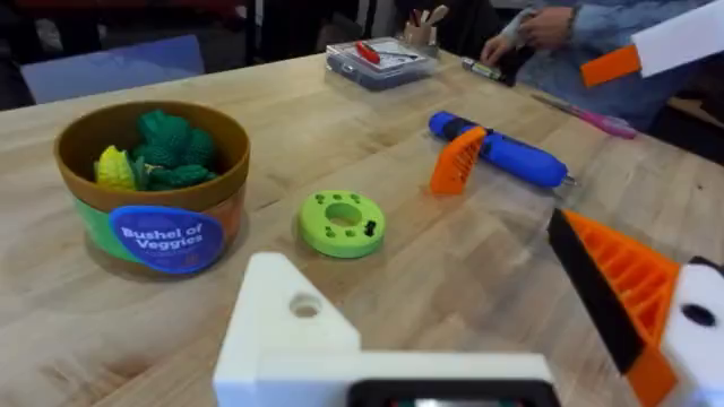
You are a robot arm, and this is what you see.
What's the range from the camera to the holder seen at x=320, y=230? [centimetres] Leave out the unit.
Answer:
39.5
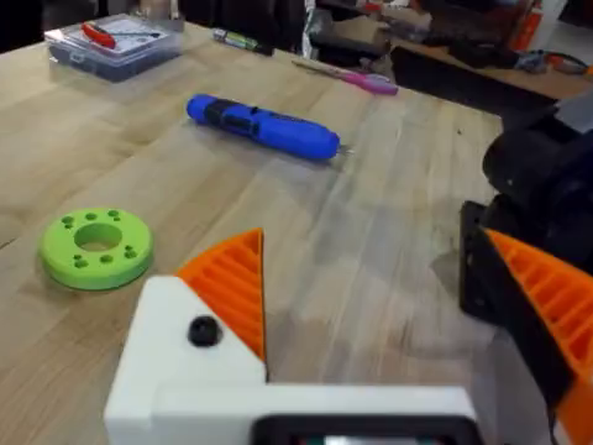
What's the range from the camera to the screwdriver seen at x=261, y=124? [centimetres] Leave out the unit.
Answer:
57.6
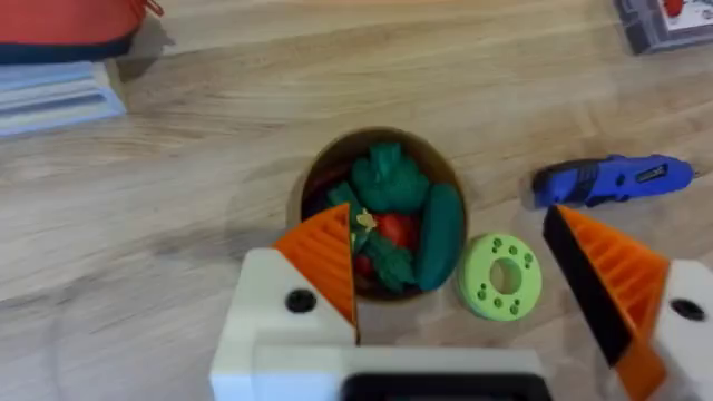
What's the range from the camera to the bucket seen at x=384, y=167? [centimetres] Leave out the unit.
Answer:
31.9
